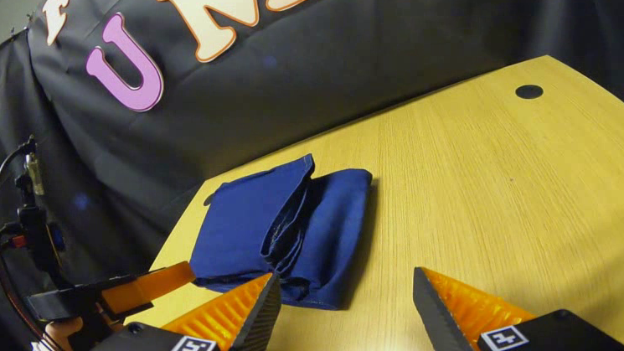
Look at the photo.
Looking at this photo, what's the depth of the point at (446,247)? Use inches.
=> It's about 10.9 in away.
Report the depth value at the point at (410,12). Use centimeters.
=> Estimated at 42.4 cm.
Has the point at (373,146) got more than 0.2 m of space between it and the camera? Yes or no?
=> yes
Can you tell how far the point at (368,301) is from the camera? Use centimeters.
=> Depth: 28.4 cm.
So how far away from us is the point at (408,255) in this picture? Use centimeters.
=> I'd say 30.1 cm.
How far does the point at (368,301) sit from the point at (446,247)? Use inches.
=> approx 4.6 in
